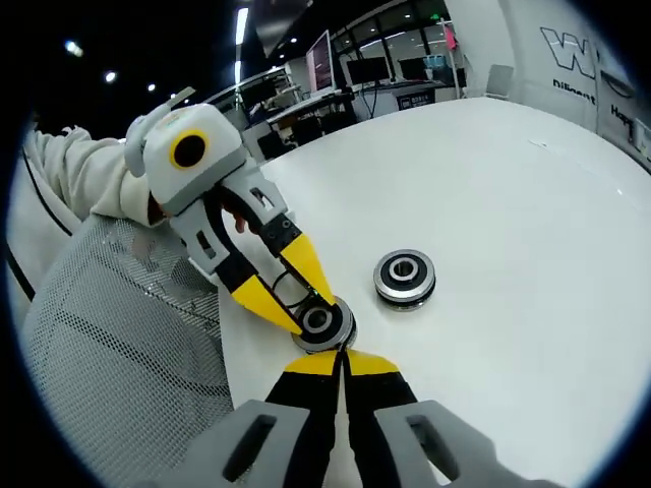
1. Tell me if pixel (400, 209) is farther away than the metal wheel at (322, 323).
Yes
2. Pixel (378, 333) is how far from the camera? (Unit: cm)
13.0
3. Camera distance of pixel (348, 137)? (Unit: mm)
471
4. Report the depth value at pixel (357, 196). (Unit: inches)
10.1
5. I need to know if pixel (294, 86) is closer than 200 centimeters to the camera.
No
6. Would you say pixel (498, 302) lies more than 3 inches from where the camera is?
Yes
